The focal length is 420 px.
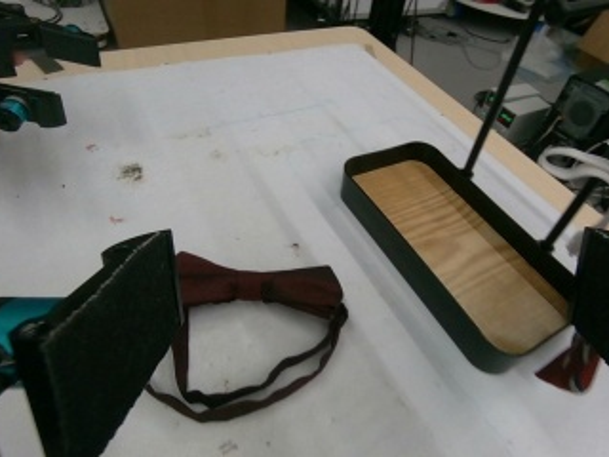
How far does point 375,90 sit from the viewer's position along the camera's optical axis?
49.5 centimetres

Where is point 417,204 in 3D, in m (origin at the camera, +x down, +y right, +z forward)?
(-0.020, 0.097, 0.350)

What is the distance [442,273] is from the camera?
30.2 centimetres

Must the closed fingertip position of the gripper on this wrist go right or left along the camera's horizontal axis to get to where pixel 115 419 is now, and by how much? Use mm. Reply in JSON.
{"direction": "left", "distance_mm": 45}

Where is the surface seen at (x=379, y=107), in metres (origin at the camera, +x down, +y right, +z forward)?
(-0.138, 0.087, 0.469)

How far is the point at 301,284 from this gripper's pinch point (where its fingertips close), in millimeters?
161

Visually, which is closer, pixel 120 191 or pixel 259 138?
pixel 120 191

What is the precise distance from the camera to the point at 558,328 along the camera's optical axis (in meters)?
0.276

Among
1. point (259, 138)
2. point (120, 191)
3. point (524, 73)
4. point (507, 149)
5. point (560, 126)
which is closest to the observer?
point (120, 191)

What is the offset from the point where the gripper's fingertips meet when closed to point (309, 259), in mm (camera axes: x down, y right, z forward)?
(17, -12, 201)

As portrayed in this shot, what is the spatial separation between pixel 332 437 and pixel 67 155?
317 mm

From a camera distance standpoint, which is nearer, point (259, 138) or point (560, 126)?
point (259, 138)

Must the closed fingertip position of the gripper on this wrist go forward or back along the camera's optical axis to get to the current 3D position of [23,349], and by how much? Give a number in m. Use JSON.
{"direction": "back", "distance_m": 0.062}

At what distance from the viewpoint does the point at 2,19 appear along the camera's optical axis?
30.7 centimetres

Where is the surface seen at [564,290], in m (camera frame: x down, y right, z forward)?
(0.045, 0.189, 0.289)

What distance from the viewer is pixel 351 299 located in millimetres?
291

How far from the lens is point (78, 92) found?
0.437m

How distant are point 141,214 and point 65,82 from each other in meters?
0.220

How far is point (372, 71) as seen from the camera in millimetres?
531

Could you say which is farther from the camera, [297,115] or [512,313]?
[297,115]

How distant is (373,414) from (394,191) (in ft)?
0.624

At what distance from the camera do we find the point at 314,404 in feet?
0.789

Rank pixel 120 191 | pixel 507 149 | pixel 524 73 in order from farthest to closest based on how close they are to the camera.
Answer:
1. pixel 524 73
2. pixel 507 149
3. pixel 120 191

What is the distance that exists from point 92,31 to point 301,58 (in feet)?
5.133

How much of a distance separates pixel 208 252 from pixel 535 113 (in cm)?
161.1

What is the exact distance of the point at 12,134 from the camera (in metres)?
0.383

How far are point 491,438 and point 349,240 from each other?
16.5 cm
